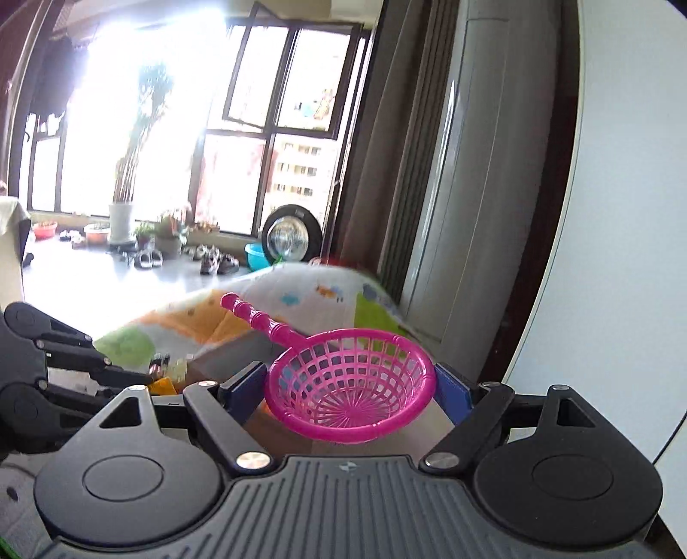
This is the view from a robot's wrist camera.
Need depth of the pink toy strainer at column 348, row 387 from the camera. 0.139 m
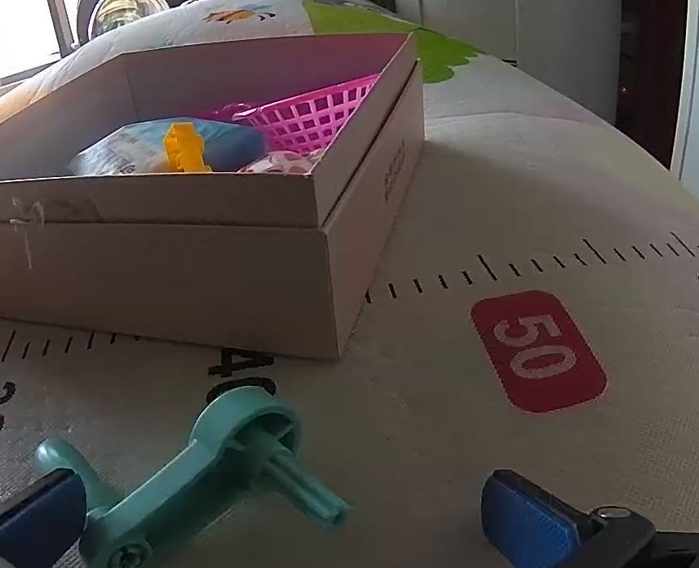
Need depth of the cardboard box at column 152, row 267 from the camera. 0.199 m
